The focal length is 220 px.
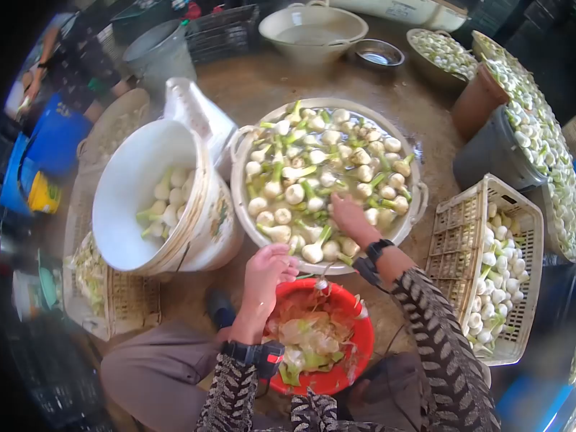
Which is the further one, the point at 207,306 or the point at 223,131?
the point at 207,306

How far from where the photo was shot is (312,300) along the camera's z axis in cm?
53.8

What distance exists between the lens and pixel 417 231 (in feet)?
2.222

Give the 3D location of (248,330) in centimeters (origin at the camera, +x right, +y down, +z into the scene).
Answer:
(-6.6, 17.4, 30.6)

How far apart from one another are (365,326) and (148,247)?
2.007 feet

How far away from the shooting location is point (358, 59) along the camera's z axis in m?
0.854

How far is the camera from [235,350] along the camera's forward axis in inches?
11.52

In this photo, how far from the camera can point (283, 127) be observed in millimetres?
609

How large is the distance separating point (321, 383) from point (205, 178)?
508mm

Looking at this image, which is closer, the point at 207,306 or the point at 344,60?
the point at 207,306

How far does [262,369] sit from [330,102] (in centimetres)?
71.0

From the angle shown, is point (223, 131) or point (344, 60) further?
point (344, 60)

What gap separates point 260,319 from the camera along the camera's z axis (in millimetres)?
318

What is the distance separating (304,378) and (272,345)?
0.266 metres

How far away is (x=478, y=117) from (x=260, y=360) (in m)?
0.998

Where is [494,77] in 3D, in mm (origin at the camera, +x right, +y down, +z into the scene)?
(730, -545, 410)

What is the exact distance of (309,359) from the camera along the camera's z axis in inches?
17.47

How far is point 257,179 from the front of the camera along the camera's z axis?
1.964 ft

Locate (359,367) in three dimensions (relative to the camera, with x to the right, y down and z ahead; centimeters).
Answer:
(14.4, 33.4, 38.3)

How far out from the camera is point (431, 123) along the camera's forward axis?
2.569 feet

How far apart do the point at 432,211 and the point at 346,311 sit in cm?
50.6
